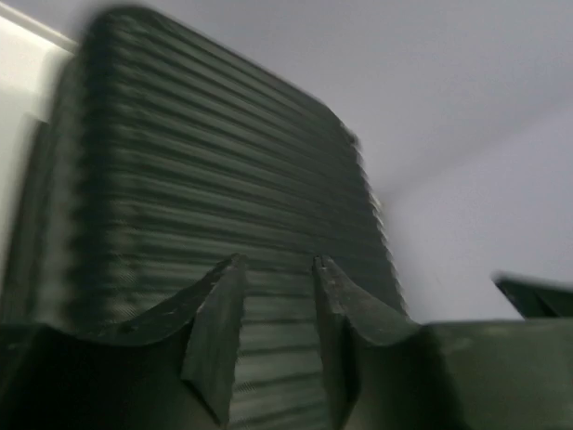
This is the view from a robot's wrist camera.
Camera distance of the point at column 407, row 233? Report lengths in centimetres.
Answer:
97.1 centimetres
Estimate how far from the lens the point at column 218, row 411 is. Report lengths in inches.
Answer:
3.8 inches
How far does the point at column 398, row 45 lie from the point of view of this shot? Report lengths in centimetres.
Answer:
60.0 centimetres
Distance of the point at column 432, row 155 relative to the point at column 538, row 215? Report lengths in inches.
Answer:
10.6 inches
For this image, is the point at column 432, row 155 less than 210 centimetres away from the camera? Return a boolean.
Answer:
True
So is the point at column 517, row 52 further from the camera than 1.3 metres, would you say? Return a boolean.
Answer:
False
